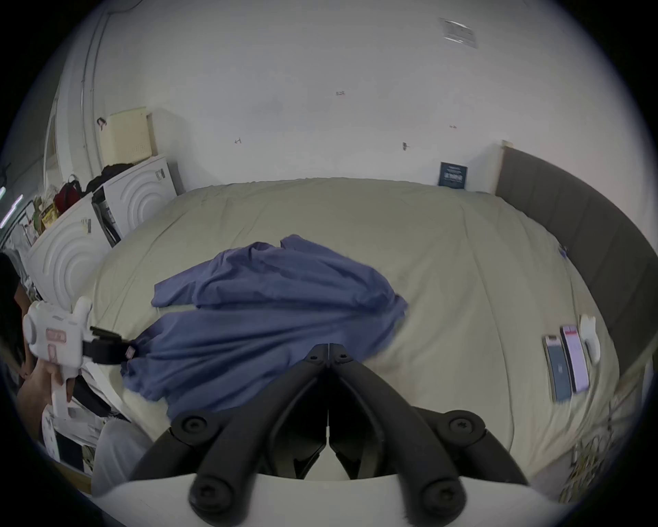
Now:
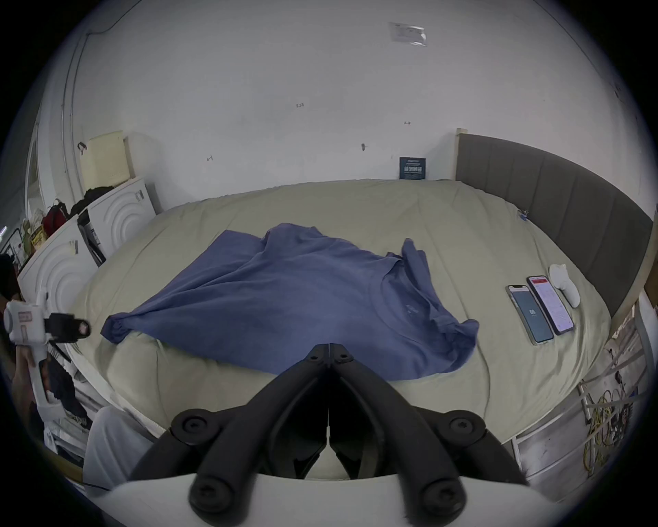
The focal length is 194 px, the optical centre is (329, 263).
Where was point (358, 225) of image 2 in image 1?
[403, 243]
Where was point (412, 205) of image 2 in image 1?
[457, 223]
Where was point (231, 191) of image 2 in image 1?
[258, 177]
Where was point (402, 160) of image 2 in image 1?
[443, 165]
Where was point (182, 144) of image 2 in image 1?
[209, 125]
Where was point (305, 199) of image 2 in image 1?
[341, 199]
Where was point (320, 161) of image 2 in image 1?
[357, 157]
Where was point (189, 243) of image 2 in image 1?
[209, 237]
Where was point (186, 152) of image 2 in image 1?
[213, 133]
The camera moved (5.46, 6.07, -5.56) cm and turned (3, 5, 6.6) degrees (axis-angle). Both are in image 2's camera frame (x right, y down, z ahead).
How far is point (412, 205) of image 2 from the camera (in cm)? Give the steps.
In image 1: (457, 223)
Lens distortion: too large to triangulate
Depth ≈ 62.1 cm
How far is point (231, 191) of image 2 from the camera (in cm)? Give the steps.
In image 1: (258, 177)
Lens distortion: too large to triangulate
Depth ≈ 115.2 cm
